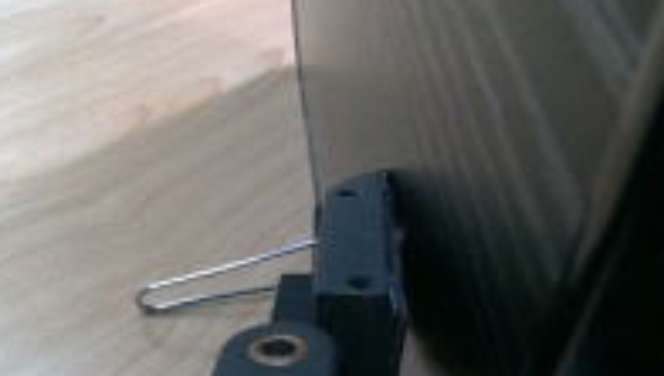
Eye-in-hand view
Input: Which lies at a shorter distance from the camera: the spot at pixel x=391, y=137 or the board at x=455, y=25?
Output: board at x=455, y=25
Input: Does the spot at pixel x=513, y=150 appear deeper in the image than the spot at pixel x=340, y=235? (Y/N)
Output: N
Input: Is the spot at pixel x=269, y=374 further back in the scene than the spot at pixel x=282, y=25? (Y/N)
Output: N
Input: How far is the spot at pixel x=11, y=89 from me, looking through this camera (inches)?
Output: 12.8
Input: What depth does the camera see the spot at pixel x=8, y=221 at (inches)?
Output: 11.0
